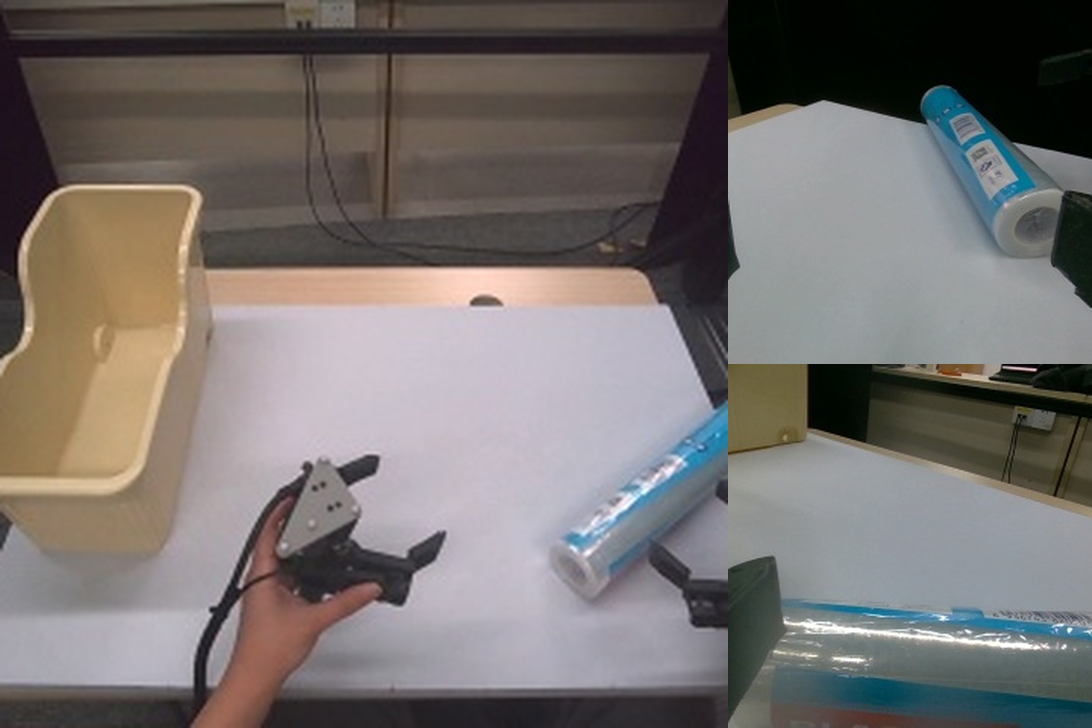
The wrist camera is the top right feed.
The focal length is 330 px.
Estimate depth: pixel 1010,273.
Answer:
About 24.7 centimeters from the camera.
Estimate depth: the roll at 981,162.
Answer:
About 28.9 centimeters from the camera.
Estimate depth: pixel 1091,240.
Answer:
About 8.5 centimeters from the camera.
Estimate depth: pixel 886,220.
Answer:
About 28.5 centimeters from the camera.
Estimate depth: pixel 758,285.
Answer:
About 20.3 centimeters from the camera.
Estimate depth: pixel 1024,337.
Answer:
About 20.2 centimeters from the camera.
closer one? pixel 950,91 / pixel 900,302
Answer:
That would be pixel 900,302.
